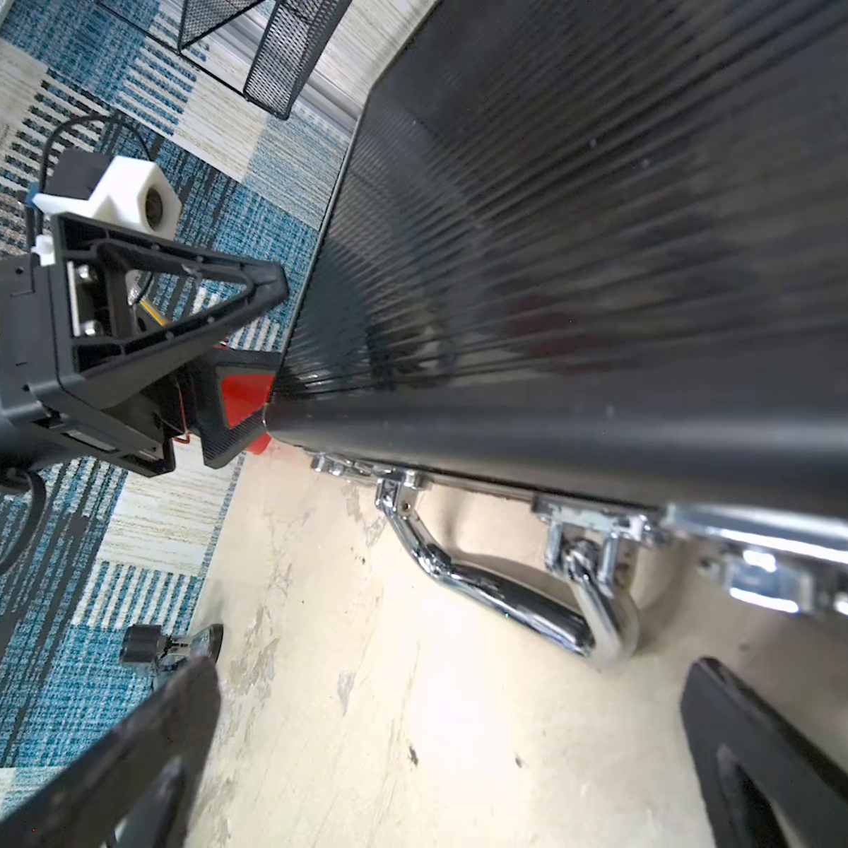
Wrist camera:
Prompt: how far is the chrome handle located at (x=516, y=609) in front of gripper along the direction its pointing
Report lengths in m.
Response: 0.05 metres.

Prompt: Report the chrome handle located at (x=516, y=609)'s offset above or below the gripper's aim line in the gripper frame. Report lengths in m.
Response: 0.03 metres down.

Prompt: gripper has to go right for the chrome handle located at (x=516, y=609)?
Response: Yes.

